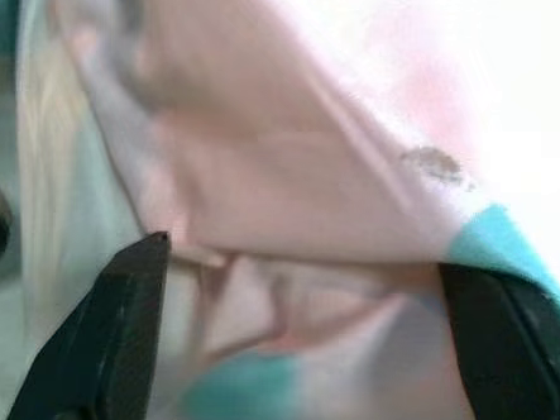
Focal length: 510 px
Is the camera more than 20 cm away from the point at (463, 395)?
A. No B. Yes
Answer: A.
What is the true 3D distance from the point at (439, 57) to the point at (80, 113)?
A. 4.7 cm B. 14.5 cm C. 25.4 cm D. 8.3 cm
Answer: B.
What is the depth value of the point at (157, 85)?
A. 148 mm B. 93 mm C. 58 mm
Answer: A.
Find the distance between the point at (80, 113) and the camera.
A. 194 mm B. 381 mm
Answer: A.
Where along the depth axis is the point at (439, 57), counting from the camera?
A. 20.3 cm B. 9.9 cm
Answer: B.
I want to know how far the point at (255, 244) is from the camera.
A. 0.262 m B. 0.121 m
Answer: B.
